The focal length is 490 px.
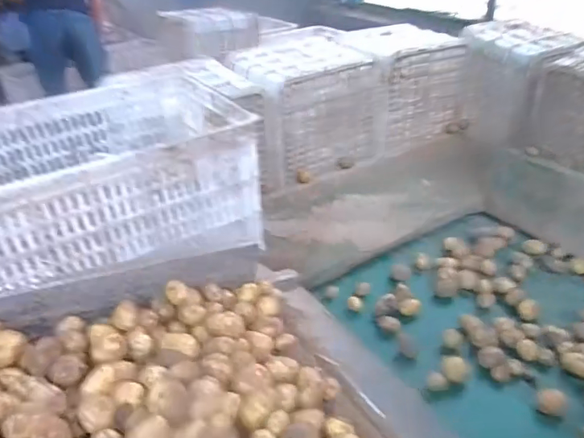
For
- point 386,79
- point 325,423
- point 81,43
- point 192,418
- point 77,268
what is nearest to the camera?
point 192,418

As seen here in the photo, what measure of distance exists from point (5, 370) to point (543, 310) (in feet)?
3.298

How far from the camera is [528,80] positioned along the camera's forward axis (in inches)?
54.60

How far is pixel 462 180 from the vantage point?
1.378m

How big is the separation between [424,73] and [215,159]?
2.896ft

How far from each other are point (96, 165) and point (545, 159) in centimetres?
118.2

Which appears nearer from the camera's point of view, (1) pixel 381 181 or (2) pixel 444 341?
(2) pixel 444 341

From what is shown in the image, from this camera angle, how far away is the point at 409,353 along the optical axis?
102.1 cm

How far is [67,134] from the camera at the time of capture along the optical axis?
97.5 centimetres

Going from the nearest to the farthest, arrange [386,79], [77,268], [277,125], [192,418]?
1. [192,418]
2. [77,268]
3. [277,125]
4. [386,79]

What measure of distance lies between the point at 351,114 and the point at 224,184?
0.661 metres

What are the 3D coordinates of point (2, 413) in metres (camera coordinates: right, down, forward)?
(-0.335, 0.225, 0.567)

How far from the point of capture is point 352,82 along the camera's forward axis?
53.56 inches

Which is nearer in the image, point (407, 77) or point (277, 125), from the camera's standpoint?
point (277, 125)

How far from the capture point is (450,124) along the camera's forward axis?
4.834ft

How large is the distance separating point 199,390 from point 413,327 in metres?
0.585

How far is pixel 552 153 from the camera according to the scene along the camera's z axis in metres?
1.357

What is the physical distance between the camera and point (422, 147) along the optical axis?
56.33 inches

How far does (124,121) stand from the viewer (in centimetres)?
103.0

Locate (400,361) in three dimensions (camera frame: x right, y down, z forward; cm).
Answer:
(22.5, 29.7, 102.0)

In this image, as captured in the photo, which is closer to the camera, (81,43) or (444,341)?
(444,341)

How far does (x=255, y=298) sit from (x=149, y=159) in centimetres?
29.6

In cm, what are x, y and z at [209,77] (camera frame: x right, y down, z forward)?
(-20.7, -35.4, 123.0)
